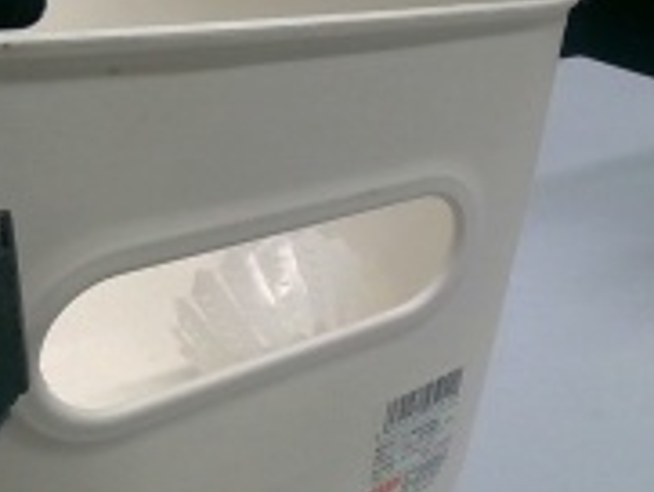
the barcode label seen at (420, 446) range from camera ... 20.4 cm.
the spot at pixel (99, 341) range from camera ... 28.6 cm.
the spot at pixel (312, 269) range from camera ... 29.1 cm.
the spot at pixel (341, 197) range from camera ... 14.4 cm.
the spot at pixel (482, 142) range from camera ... 16.4 cm.
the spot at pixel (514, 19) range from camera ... 15.1 cm.
